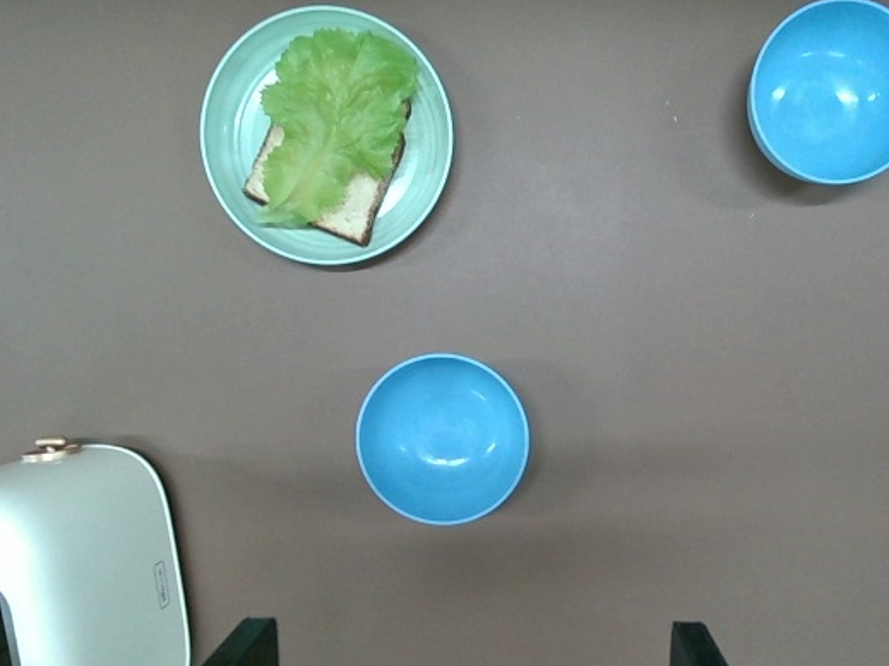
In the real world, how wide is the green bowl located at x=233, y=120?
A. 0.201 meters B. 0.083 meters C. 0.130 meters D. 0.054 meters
A. 0.201 meters

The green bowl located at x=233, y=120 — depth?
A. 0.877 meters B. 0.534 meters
B. 0.534 meters

